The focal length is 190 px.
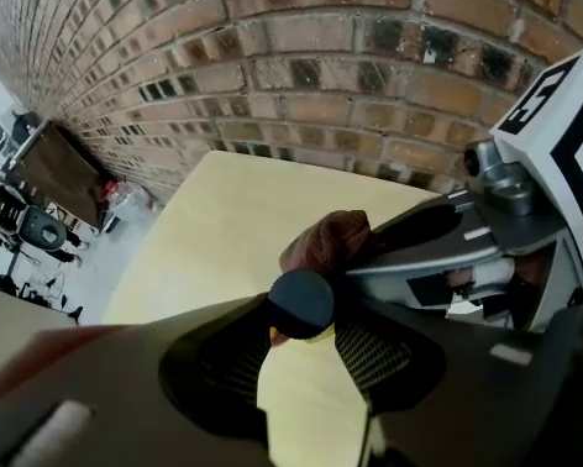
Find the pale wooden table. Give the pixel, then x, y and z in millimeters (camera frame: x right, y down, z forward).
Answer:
(224, 220), at (-135, -24, 363)

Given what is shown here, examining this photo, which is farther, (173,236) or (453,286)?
(173,236)

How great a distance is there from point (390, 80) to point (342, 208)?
0.223 meters

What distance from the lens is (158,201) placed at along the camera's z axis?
127.0cm

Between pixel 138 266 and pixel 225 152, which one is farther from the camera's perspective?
pixel 225 152

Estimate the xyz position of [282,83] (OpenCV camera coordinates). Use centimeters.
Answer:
(-1.7, -24.0, 24.3)

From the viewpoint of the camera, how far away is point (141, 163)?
0.770 meters

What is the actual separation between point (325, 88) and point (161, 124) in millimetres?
501

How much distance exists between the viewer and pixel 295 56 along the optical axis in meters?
0.195

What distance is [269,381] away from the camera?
0.778ft

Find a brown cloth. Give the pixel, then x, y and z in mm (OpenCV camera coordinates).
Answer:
(326,241), at (23, 5, 121)

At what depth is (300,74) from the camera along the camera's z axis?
221 millimetres

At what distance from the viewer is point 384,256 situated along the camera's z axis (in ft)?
0.345

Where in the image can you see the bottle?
(303, 302)

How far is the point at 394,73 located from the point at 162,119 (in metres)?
0.577

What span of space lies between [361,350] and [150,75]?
0.587m

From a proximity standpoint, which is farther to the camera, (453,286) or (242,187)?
(242,187)

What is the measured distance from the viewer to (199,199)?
0.397 m

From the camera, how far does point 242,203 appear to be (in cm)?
37.4

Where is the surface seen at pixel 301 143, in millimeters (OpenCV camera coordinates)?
(21, -182, 350)
